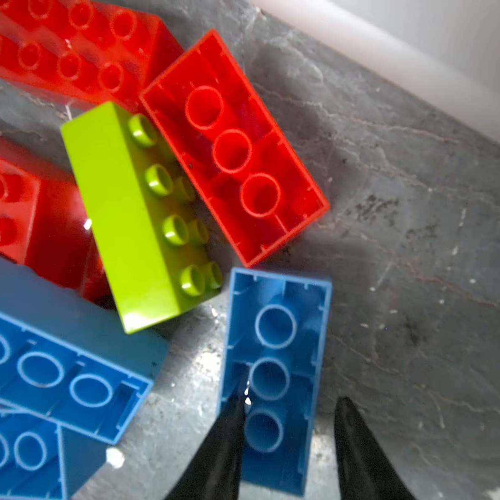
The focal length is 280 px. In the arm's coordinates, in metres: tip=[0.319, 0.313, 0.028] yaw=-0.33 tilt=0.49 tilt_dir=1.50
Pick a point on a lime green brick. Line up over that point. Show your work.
Lime green brick: at (137, 190)
Going straight down, the gripper lands at: (287, 409)
Gap right in the picture ≈ -0.043 m
Gap up in the picture ≈ 0.068 m
Picture right, in the arm's axes = (cos(yaw), sin(yaw)) = (cos(-0.33), sin(-0.33)) = (0.946, -0.324)
Picture up, in the arm's axes = (-sin(yaw), cos(yaw)) = (0.324, 0.946)
Move = gap right * picture right + gap up * picture up = -0.043 * (0.946, -0.324) + 0.068 * (0.324, 0.946) = (-0.019, 0.078) m
New position = tip + move = (0.319, 0.313) + (-0.019, 0.078) = (0.300, 0.391) m
Distance to move = sqrt((-0.019)^2 + 0.078^2) = 0.080 m
Already lined up (within 0.02 m)? 0.080 >= 0.02, so no
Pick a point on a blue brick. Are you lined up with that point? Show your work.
Blue brick: at (12, 339)
Going straight down, the gripper lands at: (287, 409)
Gap right in the picture ≈ -0.087 m
Gap up in the picture ≈ 0.024 m
Picture right, in the arm's axes = (cos(yaw), sin(yaw)) = (cos(-0.33), sin(-0.33)) = (0.946, -0.324)
Picture up, in the arm's axes = (-sin(yaw), cos(yaw)) = (0.324, 0.946)
Move = gap right * picture right + gap up * picture up = -0.087 * (0.946, -0.324) + 0.024 * (0.324, 0.946) = (-0.075, 0.051) m
New position = tip + move = (0.319, 0.313) + (-0.075, 0.051) = (0.244, 0.364) m
Distance to move = sqrt((-0.075)^2 + 0.051^2) = 0.091 m
Lined up (within 0.02 m)? 0.091 >= 0.02, so no
